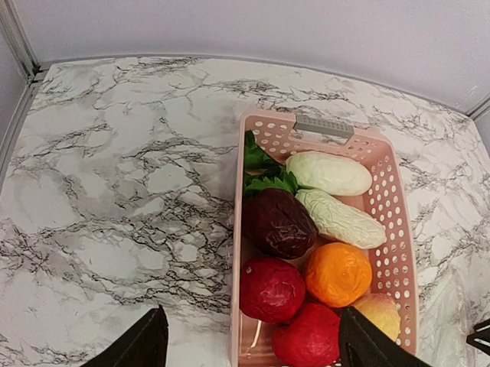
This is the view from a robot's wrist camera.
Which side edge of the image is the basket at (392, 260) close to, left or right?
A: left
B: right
B: right
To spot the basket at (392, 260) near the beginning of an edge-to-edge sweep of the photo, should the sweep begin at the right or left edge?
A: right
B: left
A: right
